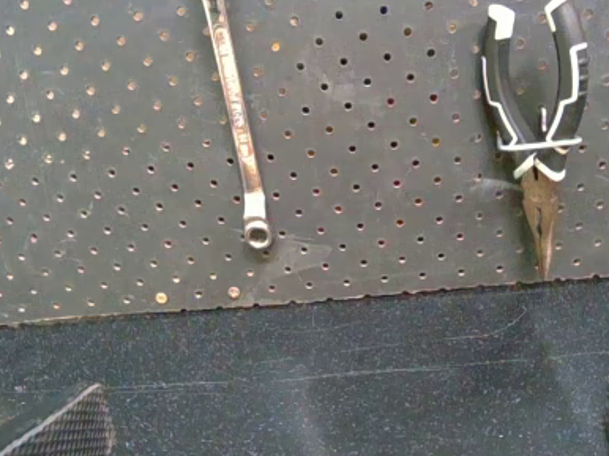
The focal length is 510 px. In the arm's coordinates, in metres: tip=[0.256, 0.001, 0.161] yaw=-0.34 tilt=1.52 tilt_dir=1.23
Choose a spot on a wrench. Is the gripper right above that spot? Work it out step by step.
Wrench: pixel (229, 95)
Spot straight below the gripper: below the image
Offset right in the image: about -0.083 m
Offset up in the image: about 0.224 m
Image right, in the arm's axes = (cos(yaw), sin(yaw)) = (cos(-0.34), sin(-0.34)) = (0.943, -0.333)
Image up, in the arm's axes = (-sin(yaw), cos(yaw)) = (0.333, 0.943)
Move = offset right * image right + offset up * image up = -0.083 * (0.943, -0.333) + 0.224 * (0.333, 0.943) = (-0.004, 0.239) m
New position = tip + move = (0.256, 0.001) + (-0.004, 0.239) = (0.252, 0.240) m
Length of the move = sqrt((-0.004)^2 + 0.239^2) = 0.239 m
Lined up (within 0.02 m)? 0.239 >= 0.02, so no
